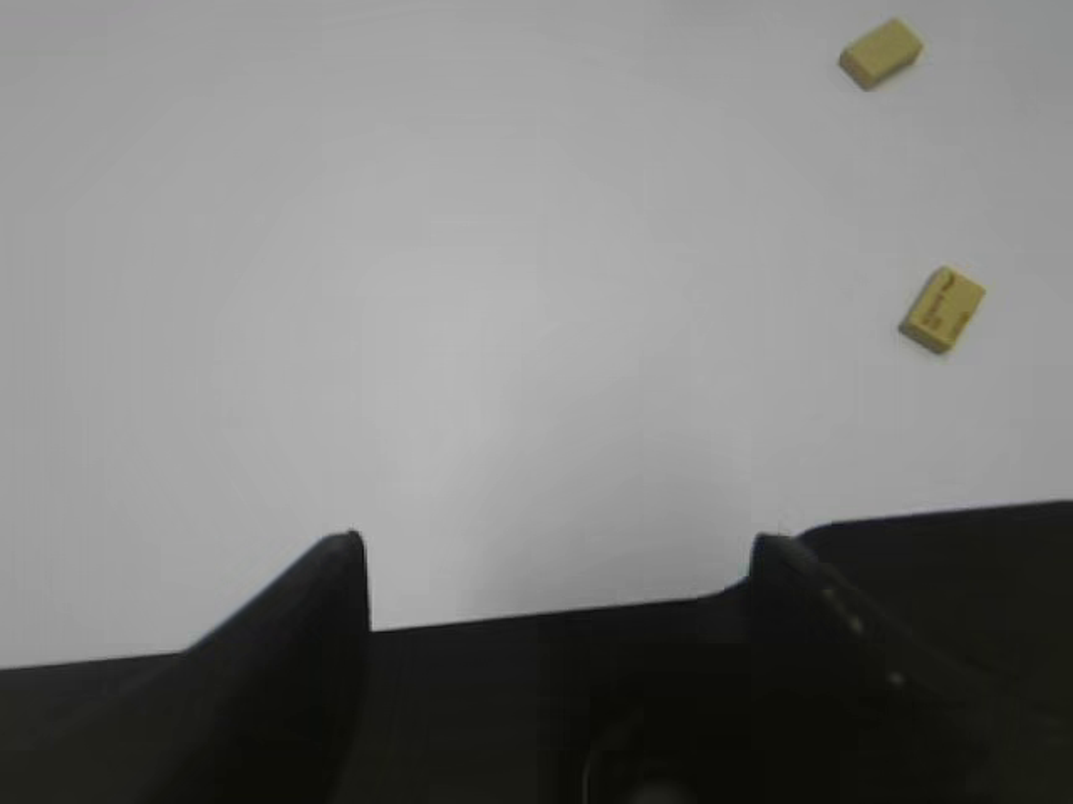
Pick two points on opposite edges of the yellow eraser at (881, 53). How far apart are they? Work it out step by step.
Physical size: about 2.2 cm
Endpoints: (869, 34), (893, 72)
Size in the image = sqrt((893 - 869)^2 + (72 - 34)^2) = 45 px
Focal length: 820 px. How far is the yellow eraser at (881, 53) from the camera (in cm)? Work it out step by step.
Distance from the camera = focal length * physical size / size in the image = 820 * 2.2 / 45 = 40.1 cm
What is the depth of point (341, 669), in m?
0.106
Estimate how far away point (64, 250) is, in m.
0.370
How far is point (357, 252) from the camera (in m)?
0.368
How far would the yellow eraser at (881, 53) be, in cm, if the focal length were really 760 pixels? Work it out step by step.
Distance from the camera = focal length * physical size / size in the image = 760 * 2.2 / 45 = 37.2 cm
